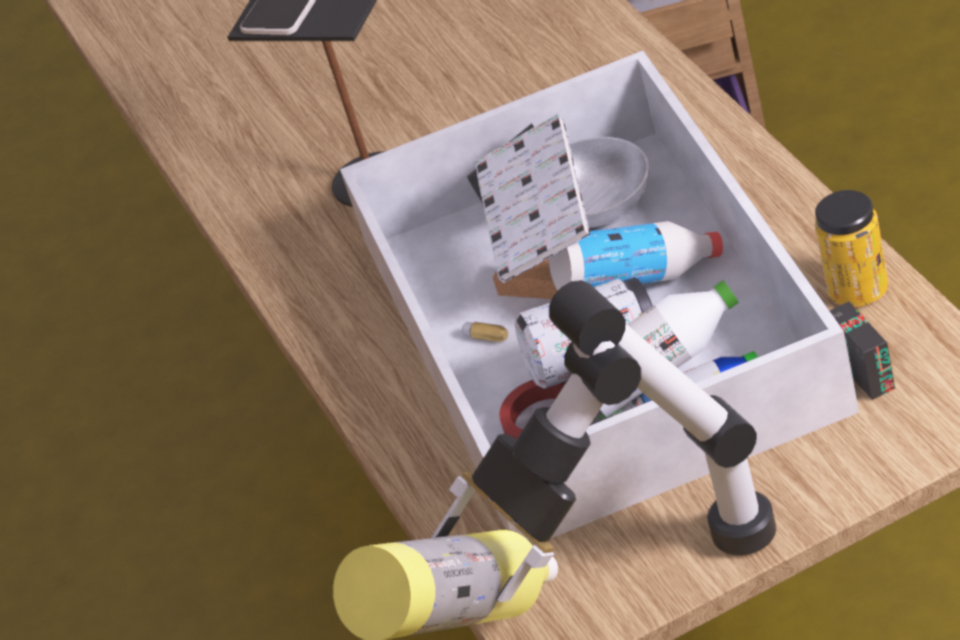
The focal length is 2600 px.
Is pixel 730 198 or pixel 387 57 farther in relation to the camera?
pixel 387 57

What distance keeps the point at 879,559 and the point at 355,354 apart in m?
0.87

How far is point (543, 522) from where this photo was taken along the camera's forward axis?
247.4 centimetres

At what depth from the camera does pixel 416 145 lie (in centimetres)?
315.1

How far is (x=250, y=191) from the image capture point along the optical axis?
3.37 m

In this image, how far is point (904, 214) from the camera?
4.04 metres

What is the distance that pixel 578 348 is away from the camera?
2433 mm

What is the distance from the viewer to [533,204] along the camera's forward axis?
2990mm

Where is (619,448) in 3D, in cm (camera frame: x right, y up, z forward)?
(14.7, -13.5, 272.8)

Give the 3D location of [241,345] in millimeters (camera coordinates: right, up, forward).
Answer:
(-385, -41, 4186)

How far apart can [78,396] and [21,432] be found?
4.26 inches

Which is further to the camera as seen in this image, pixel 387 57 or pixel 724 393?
pixel 387 57

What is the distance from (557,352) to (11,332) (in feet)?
5.73

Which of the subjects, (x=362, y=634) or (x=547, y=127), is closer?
(x=362, y=634)

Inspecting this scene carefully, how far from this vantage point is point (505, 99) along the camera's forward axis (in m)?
3.39

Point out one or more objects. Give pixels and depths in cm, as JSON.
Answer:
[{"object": "book", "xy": [531, 198], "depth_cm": 299.6}, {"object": "box", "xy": [865, 351], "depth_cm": 277.0}]

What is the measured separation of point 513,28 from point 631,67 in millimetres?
359

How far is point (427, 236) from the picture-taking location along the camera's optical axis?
3205 millimetres
